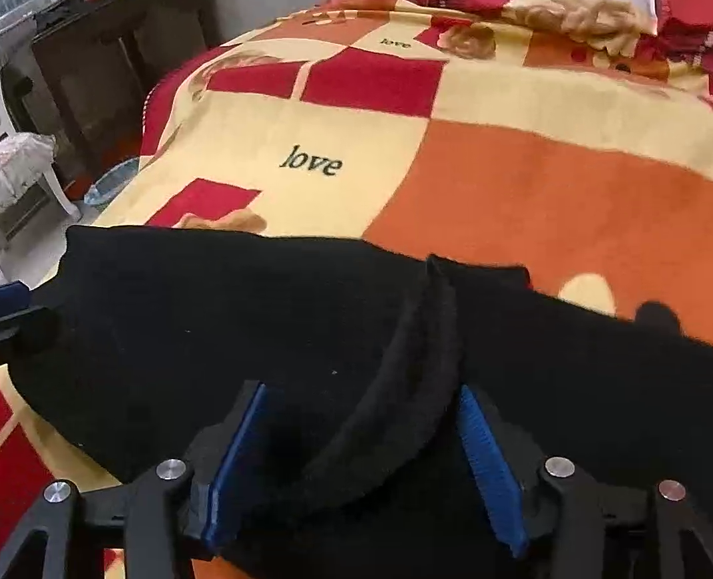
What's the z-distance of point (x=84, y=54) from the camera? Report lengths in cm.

112 cm

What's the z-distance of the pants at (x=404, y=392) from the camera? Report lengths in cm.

13 cm

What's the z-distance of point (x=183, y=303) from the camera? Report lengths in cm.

18 cm

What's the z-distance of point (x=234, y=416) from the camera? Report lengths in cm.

10 cm

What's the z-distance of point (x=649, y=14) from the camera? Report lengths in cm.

44 cm

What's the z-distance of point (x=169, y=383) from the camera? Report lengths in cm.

16 cm

